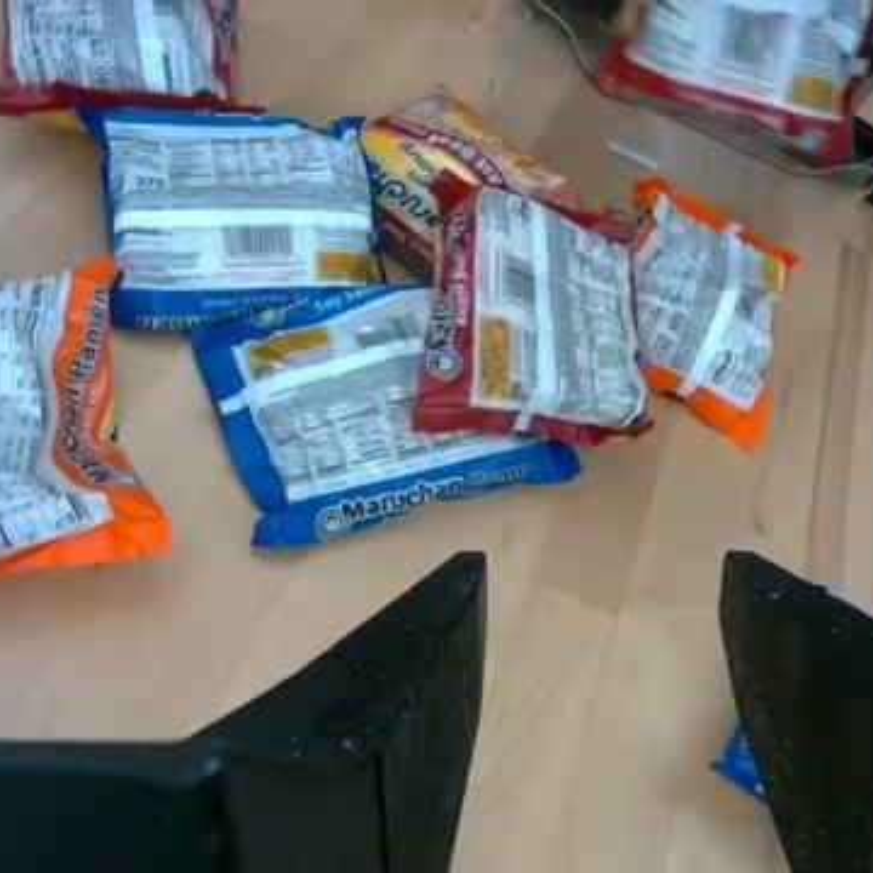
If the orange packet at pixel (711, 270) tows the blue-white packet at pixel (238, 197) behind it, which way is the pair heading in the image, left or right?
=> right
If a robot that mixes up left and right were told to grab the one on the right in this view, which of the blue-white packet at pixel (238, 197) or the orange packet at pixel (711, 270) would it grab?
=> the blue-white packet
